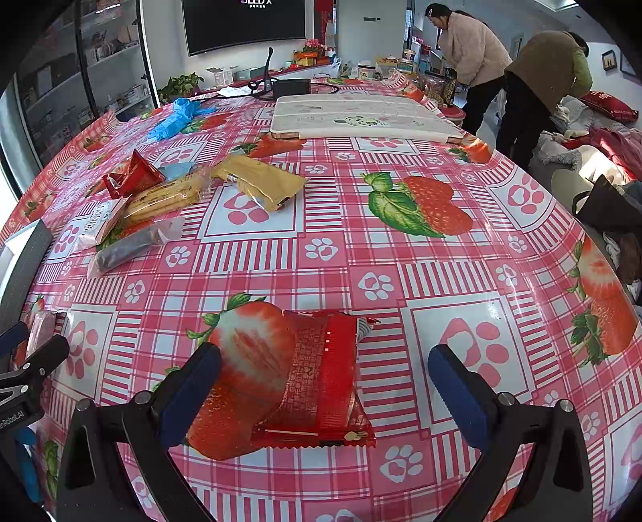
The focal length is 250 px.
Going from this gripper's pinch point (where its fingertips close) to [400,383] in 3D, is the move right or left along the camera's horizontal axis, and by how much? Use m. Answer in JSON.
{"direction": "right", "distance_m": 0.035}

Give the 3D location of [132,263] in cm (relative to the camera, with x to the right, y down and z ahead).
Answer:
(-14.4, -0.9, 14.6)

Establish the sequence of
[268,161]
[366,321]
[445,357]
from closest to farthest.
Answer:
[445,357], [366,321], [268,161]

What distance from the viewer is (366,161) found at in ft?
0.715

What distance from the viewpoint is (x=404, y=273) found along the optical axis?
141mm

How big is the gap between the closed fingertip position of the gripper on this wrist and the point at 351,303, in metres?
0.025

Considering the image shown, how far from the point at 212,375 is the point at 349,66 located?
3992 mm

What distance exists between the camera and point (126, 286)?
0.134 m

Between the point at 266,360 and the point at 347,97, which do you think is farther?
the point at 347,97

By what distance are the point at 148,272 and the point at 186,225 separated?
48 millimetres

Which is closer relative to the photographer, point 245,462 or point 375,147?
point 245,462

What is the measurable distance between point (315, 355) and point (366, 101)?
38.8 cm

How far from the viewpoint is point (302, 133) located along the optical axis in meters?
0.242

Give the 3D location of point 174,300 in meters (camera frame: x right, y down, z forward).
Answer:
(-0.090, 0.015, 0.129)

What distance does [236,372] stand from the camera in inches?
4.25

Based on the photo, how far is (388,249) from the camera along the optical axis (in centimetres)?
15.2

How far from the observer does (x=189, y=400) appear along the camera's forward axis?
7.3 cm

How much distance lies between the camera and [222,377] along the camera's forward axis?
0.348 feet

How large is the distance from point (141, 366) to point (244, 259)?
0.092 meters

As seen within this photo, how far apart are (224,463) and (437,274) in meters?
0.154

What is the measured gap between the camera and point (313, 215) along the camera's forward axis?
0.555 ft

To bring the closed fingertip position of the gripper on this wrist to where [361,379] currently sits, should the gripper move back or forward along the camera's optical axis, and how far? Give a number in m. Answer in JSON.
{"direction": "back", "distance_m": 0.022}

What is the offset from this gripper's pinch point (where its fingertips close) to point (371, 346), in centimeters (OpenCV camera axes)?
(2.2, -0.2, -1.2)

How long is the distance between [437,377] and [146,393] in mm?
118

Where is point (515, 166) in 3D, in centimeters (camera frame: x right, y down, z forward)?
(20.3, -11.5, 18.7)

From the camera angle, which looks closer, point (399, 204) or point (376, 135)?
point (399, 204)

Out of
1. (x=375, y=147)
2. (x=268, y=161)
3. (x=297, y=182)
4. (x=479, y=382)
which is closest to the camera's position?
(x=479, y=382)
